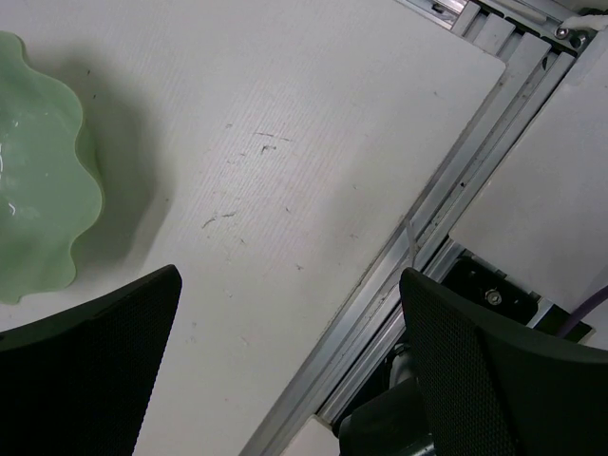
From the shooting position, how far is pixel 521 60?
0.900ft

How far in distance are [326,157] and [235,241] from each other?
11.0cm

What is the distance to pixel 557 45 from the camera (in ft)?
0.882

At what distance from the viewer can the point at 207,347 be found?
0.359m

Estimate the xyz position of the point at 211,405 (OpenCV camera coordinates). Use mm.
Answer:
(-93, 171, 369)

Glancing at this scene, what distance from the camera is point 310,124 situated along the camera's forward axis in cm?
30.3

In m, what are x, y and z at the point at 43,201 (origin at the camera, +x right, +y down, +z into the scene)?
(-0.263, -0.032, 0.371)

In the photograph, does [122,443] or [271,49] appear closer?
[122,443]

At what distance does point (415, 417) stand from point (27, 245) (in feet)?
1.275

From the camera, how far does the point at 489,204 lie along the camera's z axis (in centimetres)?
27.7

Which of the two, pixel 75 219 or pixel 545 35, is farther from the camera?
pixel 75 219

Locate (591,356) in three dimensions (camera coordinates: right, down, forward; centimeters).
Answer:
(4.9, 2.1, 6.2)

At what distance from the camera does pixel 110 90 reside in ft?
1.108

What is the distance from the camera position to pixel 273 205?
321mm

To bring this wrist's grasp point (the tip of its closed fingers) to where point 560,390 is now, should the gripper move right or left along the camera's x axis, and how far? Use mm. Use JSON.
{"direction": "right", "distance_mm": 42}

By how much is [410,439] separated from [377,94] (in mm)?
235

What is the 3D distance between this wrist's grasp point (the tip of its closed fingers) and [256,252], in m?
0.185

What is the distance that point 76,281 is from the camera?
0.382m

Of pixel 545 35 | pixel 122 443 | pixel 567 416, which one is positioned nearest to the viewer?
pixel 567 416

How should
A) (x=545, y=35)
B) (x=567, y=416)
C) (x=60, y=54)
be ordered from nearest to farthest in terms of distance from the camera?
1. (x=567, y=416)
2. (x=545, y=35)
3. (x=60, y=54)

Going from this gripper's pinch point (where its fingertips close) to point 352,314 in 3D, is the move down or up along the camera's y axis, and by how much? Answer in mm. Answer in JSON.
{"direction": "down", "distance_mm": 54}

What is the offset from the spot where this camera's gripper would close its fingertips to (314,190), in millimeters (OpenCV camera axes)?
(15, -53, 161)

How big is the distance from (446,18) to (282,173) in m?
0.176

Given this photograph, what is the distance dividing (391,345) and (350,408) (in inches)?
2.77

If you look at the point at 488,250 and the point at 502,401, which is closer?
the point at 502,401

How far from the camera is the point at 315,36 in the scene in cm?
29.1

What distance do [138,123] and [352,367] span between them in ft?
0.966
